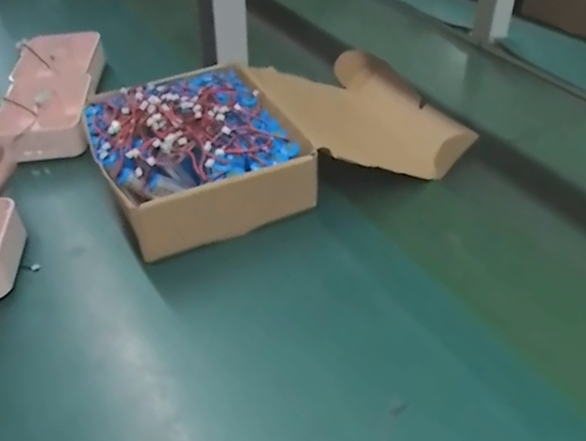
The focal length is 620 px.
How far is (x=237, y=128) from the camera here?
0.593 meters

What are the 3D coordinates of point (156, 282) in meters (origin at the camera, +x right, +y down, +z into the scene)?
(-0.123, 0.056, 0.564)

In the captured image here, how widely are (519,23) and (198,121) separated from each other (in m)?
0.630

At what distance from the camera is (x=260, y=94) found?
65.9cm

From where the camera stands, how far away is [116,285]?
1.821 feet

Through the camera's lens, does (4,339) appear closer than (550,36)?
Yes

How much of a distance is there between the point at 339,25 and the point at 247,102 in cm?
51.3

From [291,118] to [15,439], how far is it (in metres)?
0.374

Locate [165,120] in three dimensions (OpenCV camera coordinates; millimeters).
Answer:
(-122, -95, 595)

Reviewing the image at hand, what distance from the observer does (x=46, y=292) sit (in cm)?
55.5

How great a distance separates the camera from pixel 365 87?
0.776 m

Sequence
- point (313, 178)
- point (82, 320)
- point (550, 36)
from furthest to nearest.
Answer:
point (550, 36) > point (313, 178) > point (82, 320)

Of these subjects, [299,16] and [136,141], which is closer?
[136,141]

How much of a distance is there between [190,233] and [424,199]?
9.32 inches

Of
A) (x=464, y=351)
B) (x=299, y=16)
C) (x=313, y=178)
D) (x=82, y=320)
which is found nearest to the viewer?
(x=464, y=351)

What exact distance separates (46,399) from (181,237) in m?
0.176

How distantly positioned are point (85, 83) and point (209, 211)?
0.316m

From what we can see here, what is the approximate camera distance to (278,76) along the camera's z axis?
2.382ft

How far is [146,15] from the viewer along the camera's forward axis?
1284mm

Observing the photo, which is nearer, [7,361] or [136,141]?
[7,361]

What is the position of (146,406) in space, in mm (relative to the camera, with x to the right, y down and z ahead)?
(-110, 140, 470)

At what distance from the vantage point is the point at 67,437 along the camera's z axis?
17.60 inches

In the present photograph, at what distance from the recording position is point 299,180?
22.96 inches
